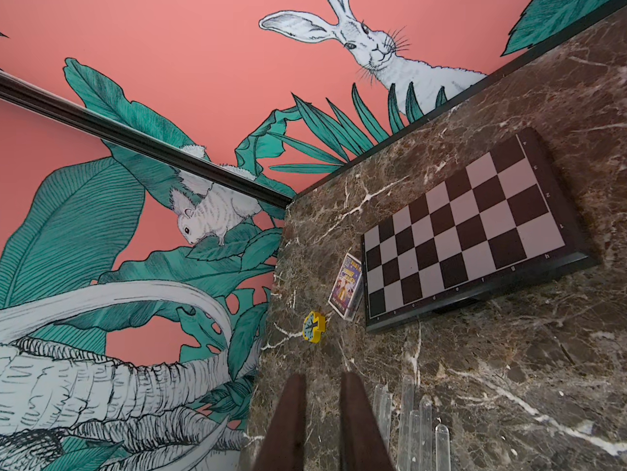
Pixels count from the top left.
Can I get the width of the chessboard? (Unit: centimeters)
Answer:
Close to 14.2cm.
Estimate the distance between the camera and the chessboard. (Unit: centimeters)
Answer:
The camera is 34.7cm from the chessboard.
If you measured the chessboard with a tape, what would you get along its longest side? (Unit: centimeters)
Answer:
It measures roughly 27.1cm.
